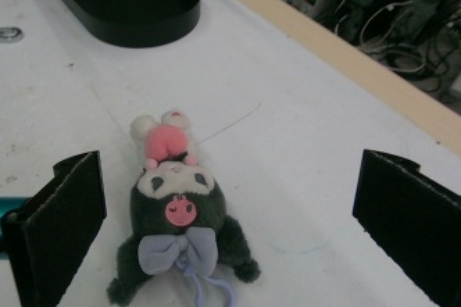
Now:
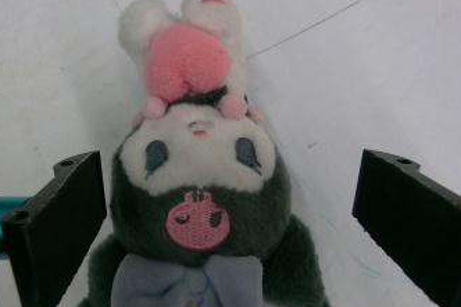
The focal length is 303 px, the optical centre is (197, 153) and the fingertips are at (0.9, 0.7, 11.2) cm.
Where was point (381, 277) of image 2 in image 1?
[285, 253]
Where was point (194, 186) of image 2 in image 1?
[177, 193]
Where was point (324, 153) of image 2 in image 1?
[244, 191]
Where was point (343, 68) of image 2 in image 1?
[248, 146]
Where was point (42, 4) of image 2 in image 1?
[68, 123]
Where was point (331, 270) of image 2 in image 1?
[257, 252]
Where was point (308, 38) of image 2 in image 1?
[227, 132]
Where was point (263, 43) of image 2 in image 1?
[202, 137]
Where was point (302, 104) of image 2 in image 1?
[228, 166]
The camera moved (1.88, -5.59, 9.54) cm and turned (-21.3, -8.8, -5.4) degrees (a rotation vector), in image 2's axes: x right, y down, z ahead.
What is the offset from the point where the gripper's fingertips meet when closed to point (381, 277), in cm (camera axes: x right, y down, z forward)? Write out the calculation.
Same point in image 1: (285, 253)
Lens distortion: small
Corrected for the turn = (285, 253) rotated by (21.3, 8.8, 5.4) degrees = (327, 149)
Disparity in y = 149 - 277 = -128 px
Pixels from centre = 149 - 153 = -4 px
Depth = (focal length * move down - pixels from centre * move ahead) / disparity = (303 * (-5.59) - (-4) * 9.54) / (-128) = (-1693.77 - (-38.16)) / (-128) = -1655.61 / (-128) = 12.9 cm
Right of the camera = (x - centre x) * depth / focal length = (381 - 197) * 12.9 / 303 = 7.8 cm
Down from the camera = (y - centre y) * depth / focal length = (277 - 153) * 12.9 / 303 = 5.3 cm
Offset = (right, down, depth) - fingertips = (7.8, 5.3, 12.9) - (0.9, 0.7, 11.2) = (6.9, 4.6, 1.7) cm
Between the fingers? no
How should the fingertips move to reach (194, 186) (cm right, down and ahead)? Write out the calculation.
Same point in image 1: (177, 193)
Lens distortion: small
Corrected for the turn = (177, 193) rotated by (21.3, 8.8, 5.4) degrees = (226, 79)
Disparity in y = 79 - 186 = -107 px
Pixels from centre = 79 - 153 = -74 px
Depth = (focal length * move down - pixels from centre * move ahead) / disparity = (303 * (-5.59) - (-74) * 9.54) / (-107) = (-1693.77 - (-705.96)) / (-107) = -987.81 / (-107) = 9.2 cm
Right of the camera = (x - centre x) * depth / focal length = (194 - 197) * 9.2 / 303 = -0.1 cm
Down from the camera = (y - centre y) * depth / focal length = (186 - 153) * 9.2 / 303 = 1.0 cm
Offset = (right, down, depth) - fingertips = (-0.1, 1.0, 9.2) - (0.9, 0.7, 11.2) = (-1.0, 0.3, -2.0) cm
Between the fingers? yes
